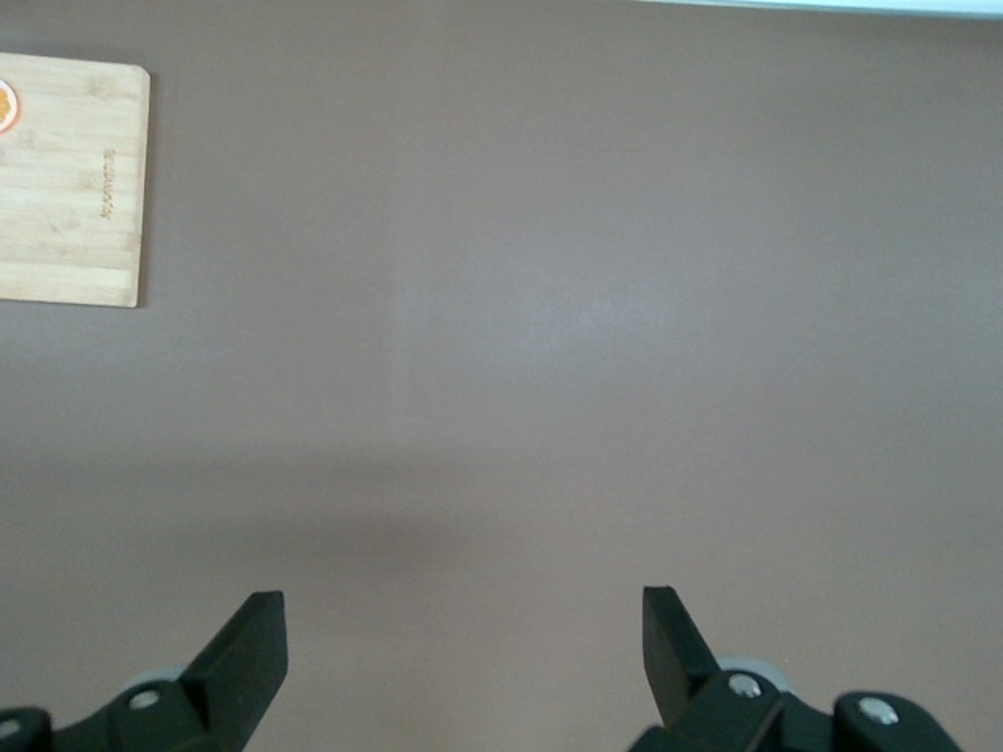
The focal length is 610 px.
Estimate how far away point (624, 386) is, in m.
0.638
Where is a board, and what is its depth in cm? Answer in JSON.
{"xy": [74, 116], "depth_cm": 59.7}
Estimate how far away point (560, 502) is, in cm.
63.8
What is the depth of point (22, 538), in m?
0.615
